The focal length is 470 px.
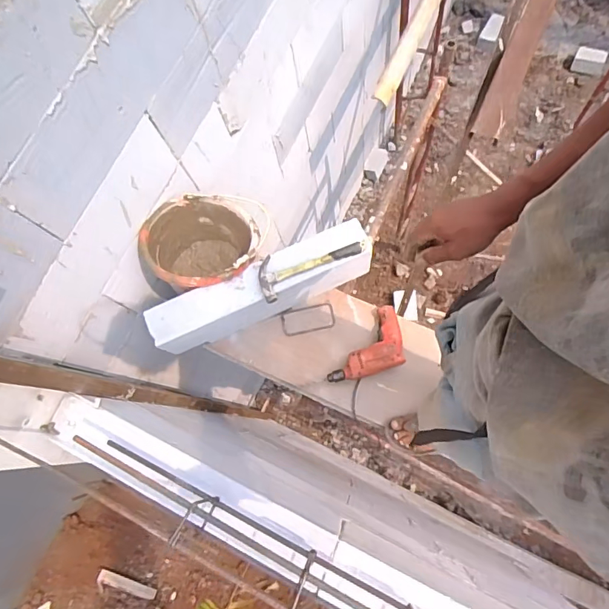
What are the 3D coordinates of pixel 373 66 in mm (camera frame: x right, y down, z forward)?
(332, -1137, 2228)

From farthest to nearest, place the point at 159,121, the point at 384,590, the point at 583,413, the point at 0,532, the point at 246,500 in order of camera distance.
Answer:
the point at 0,532 > the point at 159,121 > the point at 246,500 > the point at 384,590 > the point at 583,413

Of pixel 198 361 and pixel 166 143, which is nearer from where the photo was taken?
pixel 166 143

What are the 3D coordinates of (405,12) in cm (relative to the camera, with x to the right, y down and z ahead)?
(53.3, -154.4, 246.2)

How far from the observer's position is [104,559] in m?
2.189

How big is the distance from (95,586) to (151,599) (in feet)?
0.851

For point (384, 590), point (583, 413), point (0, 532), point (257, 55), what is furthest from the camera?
point (0, 532)

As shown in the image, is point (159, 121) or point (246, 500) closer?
point (246, 500)

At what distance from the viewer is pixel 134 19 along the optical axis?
34.45 inches

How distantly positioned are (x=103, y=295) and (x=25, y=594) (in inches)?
66.89

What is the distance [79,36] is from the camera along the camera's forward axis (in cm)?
79.1

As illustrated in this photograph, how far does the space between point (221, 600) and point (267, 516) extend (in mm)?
1790

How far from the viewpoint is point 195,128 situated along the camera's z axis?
120.5 centimetres

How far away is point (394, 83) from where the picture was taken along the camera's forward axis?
1.586m

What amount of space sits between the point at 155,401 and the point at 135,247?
40.9 cm

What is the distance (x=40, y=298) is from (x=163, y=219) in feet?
1.218

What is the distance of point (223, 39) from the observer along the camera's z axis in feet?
3.766

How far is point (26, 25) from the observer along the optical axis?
2.300 ft

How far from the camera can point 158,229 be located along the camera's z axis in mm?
1199

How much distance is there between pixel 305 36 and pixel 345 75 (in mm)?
546

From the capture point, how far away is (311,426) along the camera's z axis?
2.843 metres

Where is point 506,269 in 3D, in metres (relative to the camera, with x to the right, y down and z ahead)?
(0.174, -0.030, 0.402)

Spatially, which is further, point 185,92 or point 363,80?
point 363,80
